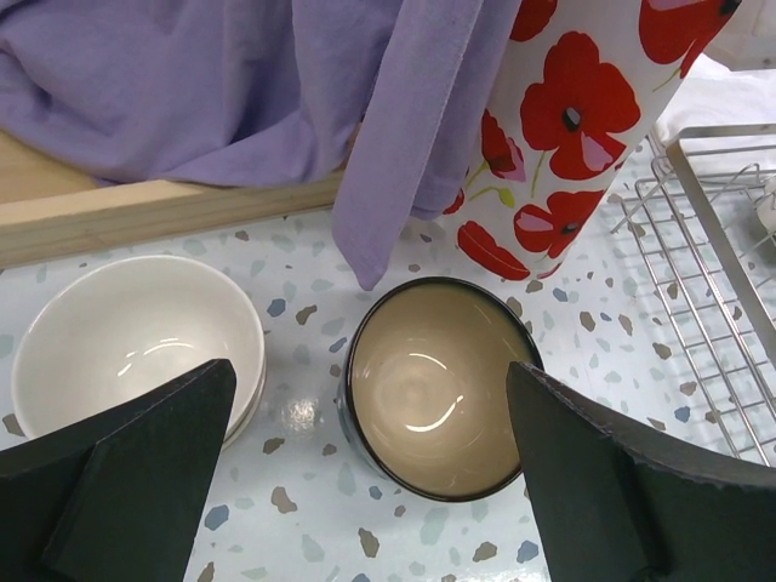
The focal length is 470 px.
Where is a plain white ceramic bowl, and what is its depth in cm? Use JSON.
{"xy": [135, 334], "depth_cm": 27.8}
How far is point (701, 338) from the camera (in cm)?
44.2
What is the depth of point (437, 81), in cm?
14.6
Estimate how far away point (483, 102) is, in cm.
21.7
